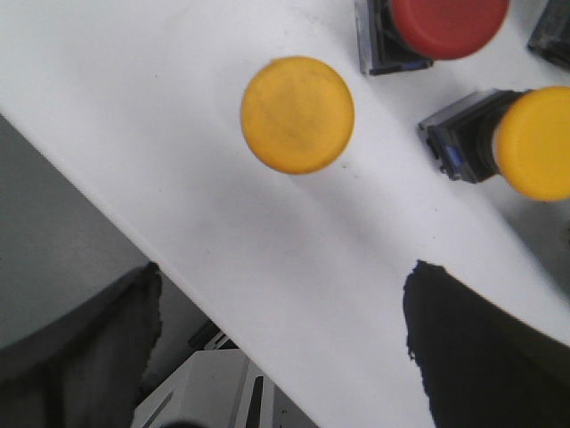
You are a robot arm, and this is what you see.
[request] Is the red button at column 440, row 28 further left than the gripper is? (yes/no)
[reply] no
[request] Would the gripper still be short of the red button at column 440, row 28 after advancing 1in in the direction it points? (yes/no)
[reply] yes
